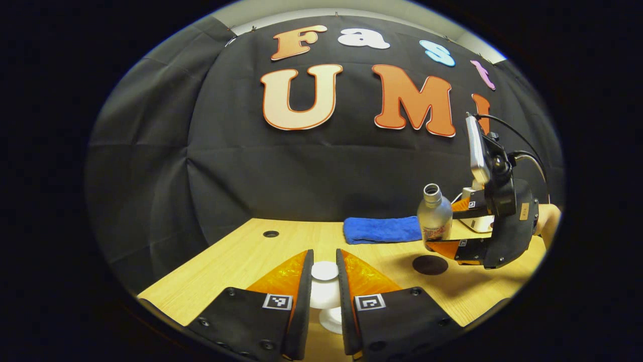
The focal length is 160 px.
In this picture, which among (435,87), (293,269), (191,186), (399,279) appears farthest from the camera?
(191,186)

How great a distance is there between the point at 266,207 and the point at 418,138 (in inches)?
25.88

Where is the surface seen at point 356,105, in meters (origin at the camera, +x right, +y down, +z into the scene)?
(0.121, -0.304, 0.480)

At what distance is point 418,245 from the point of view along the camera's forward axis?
381mm

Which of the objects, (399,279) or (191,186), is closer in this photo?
(399,279)

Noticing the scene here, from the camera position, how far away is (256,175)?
57.2 centimetres

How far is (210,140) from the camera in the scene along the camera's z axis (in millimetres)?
502

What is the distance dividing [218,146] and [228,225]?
1.289 ft

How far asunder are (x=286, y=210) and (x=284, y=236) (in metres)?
0.14

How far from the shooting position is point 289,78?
18.82 inches

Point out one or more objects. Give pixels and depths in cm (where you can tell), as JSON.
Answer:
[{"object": "coaster", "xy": [429, 264], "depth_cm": 27.3}, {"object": "teacup lid", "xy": [325, 271], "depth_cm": 10.4}, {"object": "water bottle", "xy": [434, 215]}, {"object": "worktop", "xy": [241, 256], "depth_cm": 33.9}]

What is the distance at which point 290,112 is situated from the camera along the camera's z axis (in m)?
0.52

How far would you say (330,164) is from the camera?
1.805ft

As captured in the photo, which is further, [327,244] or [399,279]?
[327,244]

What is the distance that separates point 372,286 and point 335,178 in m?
0.49

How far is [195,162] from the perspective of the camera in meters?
0.49

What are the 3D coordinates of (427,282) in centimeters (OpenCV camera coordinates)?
(22.0, 23.7, 21.0)

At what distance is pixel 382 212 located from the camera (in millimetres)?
579
